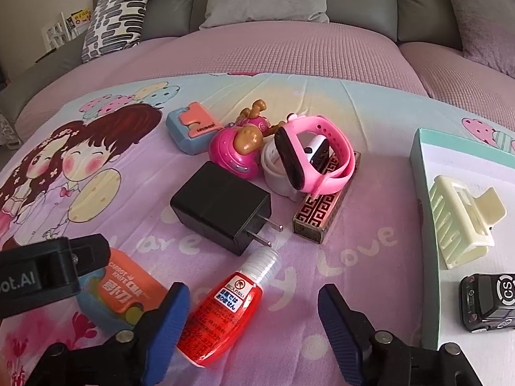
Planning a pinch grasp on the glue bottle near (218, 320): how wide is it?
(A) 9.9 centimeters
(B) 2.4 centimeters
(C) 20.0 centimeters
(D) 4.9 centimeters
(B) 2.4 centimeters
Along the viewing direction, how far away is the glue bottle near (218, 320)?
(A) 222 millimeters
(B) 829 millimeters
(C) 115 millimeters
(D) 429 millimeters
(C) 115 millimeters
